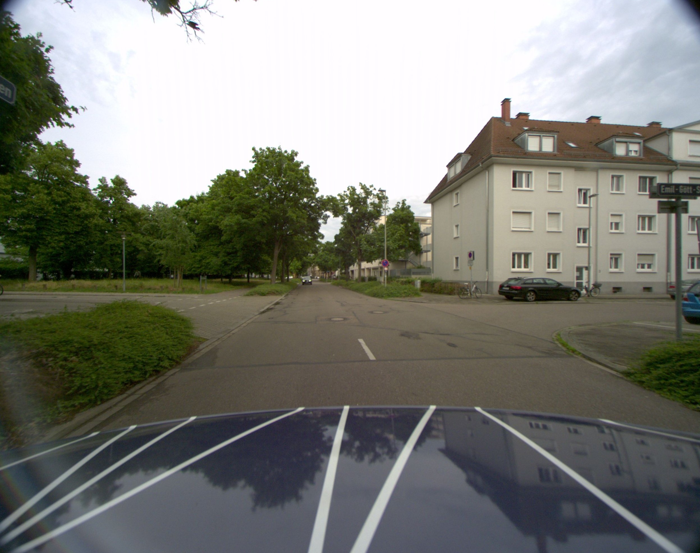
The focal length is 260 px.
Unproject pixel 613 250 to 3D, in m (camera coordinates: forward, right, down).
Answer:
(20.27, 20.63, -1.98)

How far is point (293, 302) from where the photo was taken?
16422mm

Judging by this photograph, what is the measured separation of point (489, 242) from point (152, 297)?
24060 millimetres

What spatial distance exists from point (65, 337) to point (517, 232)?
23.2 metres

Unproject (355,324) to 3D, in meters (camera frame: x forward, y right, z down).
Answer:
(8.69, 0.19, 1.63)

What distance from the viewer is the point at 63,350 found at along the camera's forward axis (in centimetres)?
326

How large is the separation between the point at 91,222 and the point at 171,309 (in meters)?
18.0

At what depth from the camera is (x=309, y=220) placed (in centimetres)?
2676

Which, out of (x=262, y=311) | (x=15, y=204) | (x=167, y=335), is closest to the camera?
(x=167, y=335)

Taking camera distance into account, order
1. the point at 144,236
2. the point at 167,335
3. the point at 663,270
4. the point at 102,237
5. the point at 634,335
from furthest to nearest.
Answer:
the point at 144,236 > the point at 102,237 > the point at 663,270 > the point at 634,335 > the point at 167,335

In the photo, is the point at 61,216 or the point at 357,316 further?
the point at 61,216

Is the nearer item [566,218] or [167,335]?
[167,335]

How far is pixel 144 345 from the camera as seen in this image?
403cm

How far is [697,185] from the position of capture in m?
21.1

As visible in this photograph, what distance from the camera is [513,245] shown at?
1925 cm

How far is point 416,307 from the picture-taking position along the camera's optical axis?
13.2 metres

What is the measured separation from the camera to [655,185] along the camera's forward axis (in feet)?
68.1

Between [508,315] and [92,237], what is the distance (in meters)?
32.4

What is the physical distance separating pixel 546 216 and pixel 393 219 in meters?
15.0

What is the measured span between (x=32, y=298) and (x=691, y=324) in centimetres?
3008

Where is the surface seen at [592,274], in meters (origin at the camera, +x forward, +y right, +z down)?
(20.20, 18.92, -0.12)

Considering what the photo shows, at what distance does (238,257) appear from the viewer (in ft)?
97.4

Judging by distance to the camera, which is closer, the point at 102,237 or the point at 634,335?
the point at 634,335
